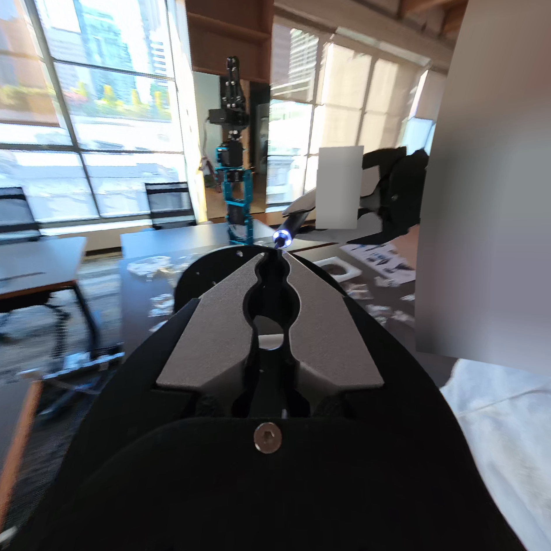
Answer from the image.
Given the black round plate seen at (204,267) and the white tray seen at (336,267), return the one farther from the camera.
My answer is the white tray.

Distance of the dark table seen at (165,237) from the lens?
1.928m or so.

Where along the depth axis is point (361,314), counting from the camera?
0.087m or so.

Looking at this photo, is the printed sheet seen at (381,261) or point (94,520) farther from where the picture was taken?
The farther one is the printed sheet seen at (381,261).

